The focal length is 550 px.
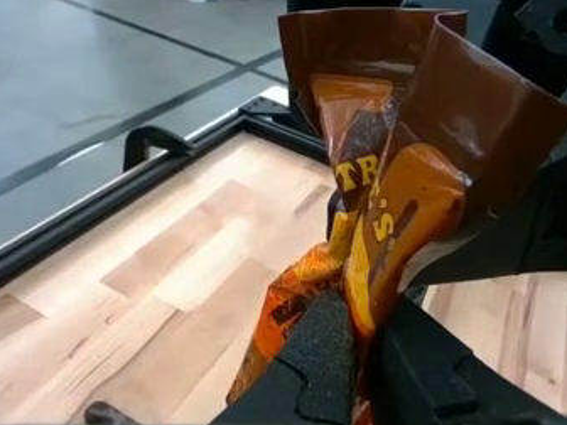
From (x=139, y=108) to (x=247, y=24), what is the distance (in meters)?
1.647

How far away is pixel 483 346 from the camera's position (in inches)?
19.36

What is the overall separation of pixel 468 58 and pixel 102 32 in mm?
3617

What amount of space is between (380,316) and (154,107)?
8.965ft

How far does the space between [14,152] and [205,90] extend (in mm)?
1103

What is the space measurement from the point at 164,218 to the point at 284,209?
134 mm

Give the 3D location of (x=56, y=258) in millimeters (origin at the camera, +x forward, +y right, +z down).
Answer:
(488, -201, 41)

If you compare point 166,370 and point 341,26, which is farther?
point 166,370

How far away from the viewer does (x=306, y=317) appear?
8.9cm

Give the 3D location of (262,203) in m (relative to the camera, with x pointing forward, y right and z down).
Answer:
(0.616, -0.023, -0.010)

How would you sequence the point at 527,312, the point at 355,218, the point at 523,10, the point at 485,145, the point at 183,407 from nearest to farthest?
the point at 485,145, the point at 355,218, the point at 523,10, the point at 183,407, the point at 527,312

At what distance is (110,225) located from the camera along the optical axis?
0.539 m

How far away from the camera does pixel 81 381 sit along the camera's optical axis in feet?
1.288

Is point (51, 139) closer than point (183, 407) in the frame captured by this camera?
No

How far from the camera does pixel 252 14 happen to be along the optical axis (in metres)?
4.239

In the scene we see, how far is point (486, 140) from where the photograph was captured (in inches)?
3.14

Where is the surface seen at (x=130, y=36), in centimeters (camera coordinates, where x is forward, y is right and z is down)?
(341.0, -94.6, -109.4)

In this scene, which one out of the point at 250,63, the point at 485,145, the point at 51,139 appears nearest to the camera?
the point at 485,145

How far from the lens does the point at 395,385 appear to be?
0.235 feet

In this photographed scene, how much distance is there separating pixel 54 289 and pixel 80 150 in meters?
1.935

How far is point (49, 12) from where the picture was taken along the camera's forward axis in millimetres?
3470

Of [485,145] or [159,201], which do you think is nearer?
[485,145]

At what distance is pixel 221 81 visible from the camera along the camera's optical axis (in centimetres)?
308.1
